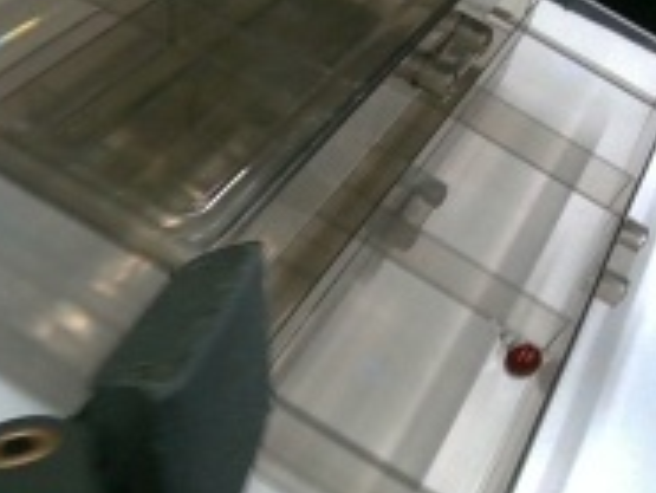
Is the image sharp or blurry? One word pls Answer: Blurry
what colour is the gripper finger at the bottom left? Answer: dark grey-green
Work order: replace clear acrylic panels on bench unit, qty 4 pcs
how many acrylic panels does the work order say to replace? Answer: 4 pcs
Let me know how far beyond the surface at (441, 30) the surface at (370, 242) sits along the viewing direction. Answer: 5.6 centimetres
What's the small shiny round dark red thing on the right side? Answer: It looks like a small glossy red bead or ball, but I can't tell exactly what it is.
Tell me how far into the scene the surface at (625, 416) sits, measured from the camera. Answer: 25.3 centimetres
